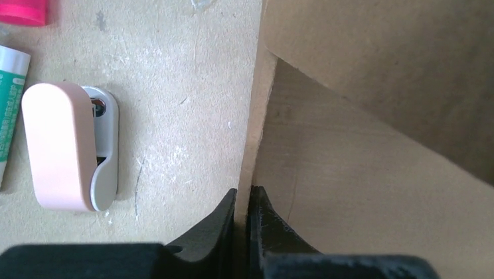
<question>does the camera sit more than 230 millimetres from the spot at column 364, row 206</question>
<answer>No</answer>
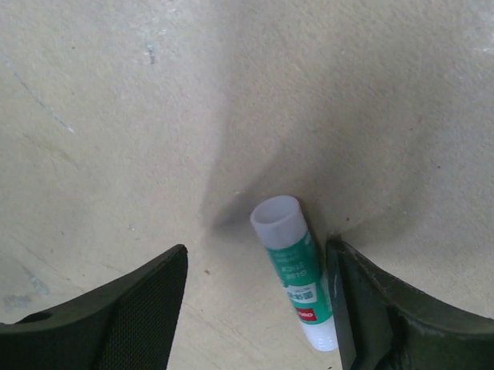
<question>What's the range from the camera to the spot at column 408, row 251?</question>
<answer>140 millimetres</answer>
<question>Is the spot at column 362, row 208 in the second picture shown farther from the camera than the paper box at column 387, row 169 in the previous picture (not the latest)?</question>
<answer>No</answer>
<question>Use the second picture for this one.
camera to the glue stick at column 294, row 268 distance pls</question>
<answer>142 millimetres</answer>
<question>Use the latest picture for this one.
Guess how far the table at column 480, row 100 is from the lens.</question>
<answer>100 millimetres</answer>
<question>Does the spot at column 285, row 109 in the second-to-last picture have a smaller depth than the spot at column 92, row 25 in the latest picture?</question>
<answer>No</answer>
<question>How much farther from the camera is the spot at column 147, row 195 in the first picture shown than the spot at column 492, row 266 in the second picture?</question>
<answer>37 millimetres</answer>
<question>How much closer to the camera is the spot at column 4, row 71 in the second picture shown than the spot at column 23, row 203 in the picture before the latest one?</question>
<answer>23 millimetres</answer>
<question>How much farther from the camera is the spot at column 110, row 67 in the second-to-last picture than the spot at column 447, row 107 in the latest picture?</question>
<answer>62 millimetres</answer>
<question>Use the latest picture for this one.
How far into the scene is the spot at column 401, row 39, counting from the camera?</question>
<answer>97 millimetres</answer>
